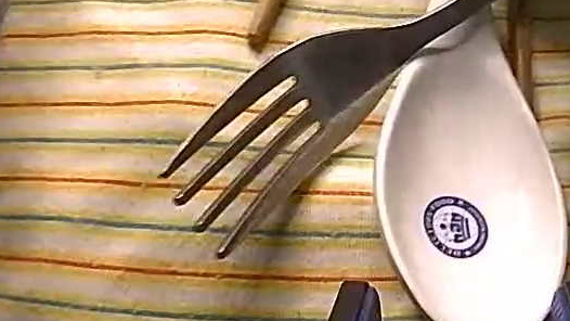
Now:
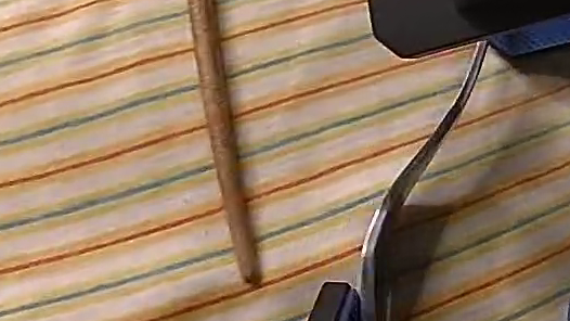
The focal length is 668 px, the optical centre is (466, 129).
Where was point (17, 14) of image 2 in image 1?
out of view
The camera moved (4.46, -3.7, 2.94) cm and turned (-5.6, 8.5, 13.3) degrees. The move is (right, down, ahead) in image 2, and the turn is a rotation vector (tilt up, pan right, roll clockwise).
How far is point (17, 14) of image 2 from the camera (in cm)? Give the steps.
In image 1: out of view, so can't triangulate
Depth ≈ 13.1 cm
